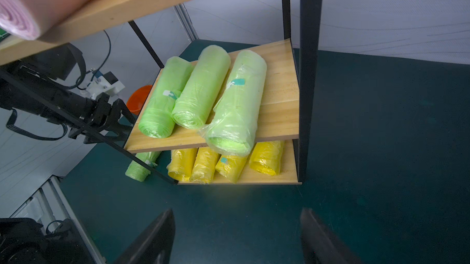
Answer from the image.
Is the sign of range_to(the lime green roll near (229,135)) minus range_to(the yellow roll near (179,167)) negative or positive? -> negative
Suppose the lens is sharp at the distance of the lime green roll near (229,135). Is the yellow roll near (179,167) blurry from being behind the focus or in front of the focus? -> behind the focus
